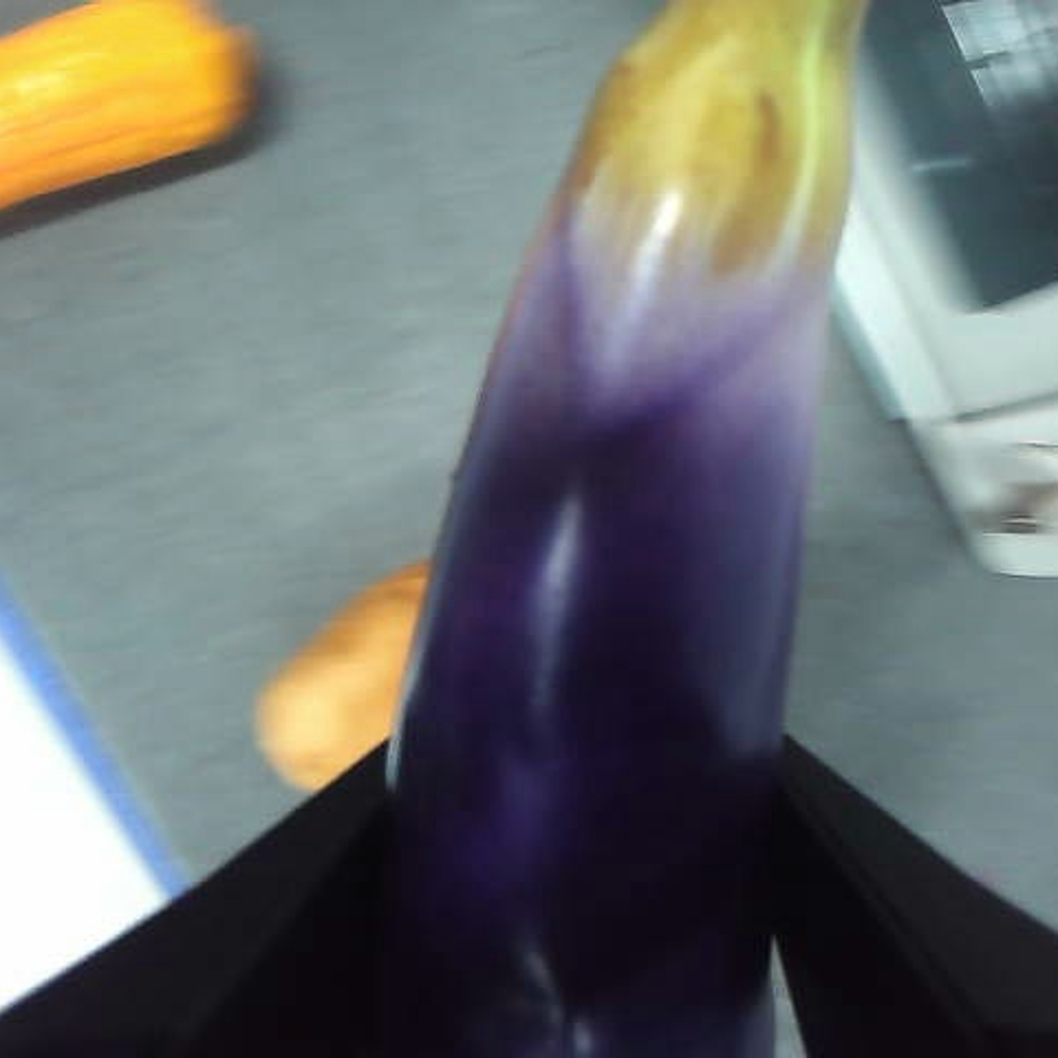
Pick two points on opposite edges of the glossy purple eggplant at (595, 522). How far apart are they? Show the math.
Real size ≈ 3.2 cm
Edge pixels: (449, 509), (800, 542)
Apparent size = √((800 - 449)² + (542 - 509)²) = 353 px
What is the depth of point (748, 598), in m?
0.085
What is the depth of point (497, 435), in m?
0.085
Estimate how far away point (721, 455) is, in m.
0.083
